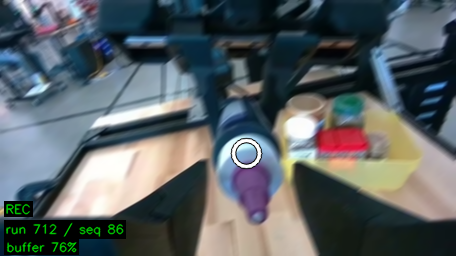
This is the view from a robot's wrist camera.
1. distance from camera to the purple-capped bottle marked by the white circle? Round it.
4 inches
